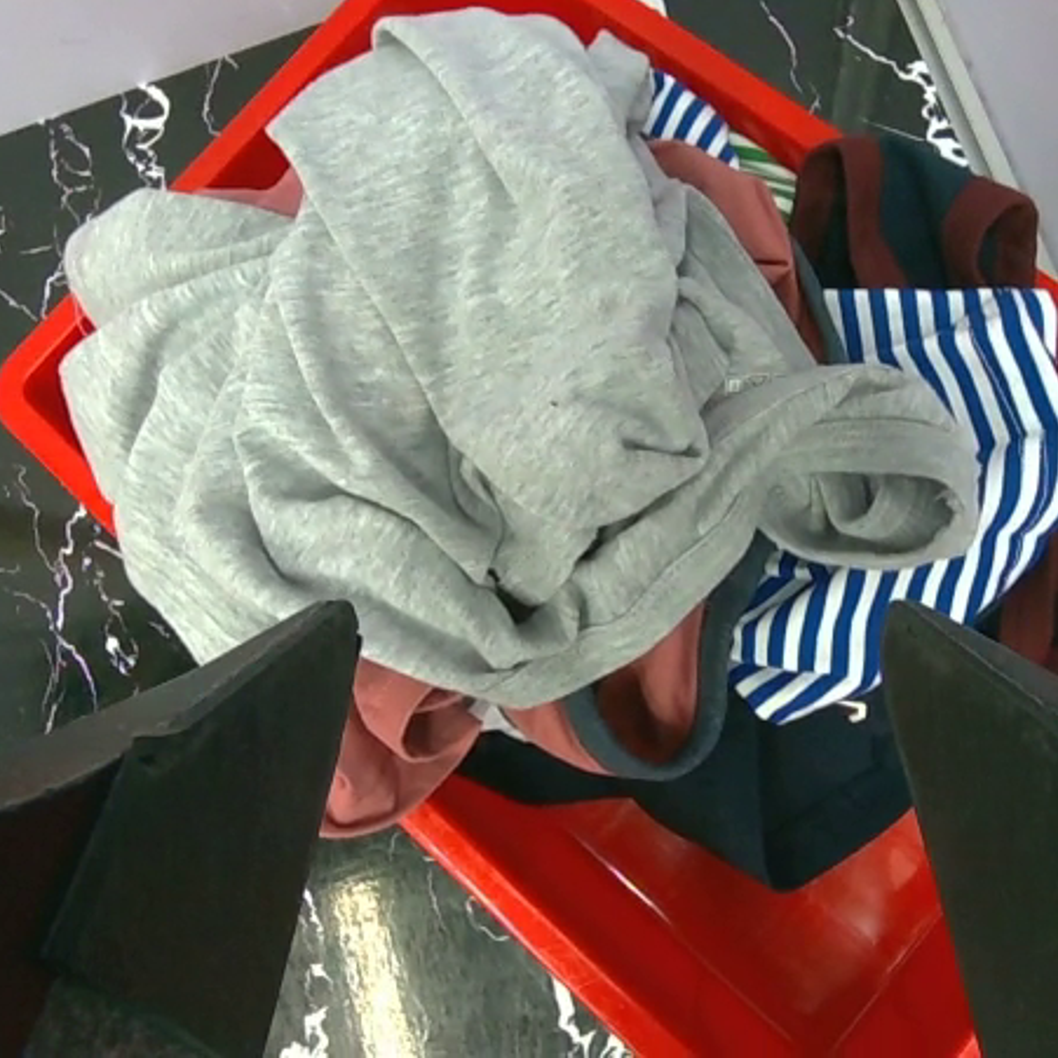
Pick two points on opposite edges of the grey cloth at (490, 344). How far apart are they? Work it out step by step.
Actual size: about 20.0 cm
Edge pixels: (376, 28), (609, 672)
Apparent size = sqrt((609 - 376)^2 + (672 - 28)^2) = 685 px
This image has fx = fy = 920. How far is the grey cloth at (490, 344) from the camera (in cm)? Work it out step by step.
Depth = focal length * actual size / apparent size = 920 * 20.0 / 685 = 26.9 cm
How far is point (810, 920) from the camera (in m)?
0.364
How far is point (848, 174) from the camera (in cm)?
30.8
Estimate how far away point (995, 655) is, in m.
0.115
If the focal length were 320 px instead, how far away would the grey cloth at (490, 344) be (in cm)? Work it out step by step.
Depth = focal length * actual size / apparent size = 320 * 20.0 / 685 = 9.3 cm
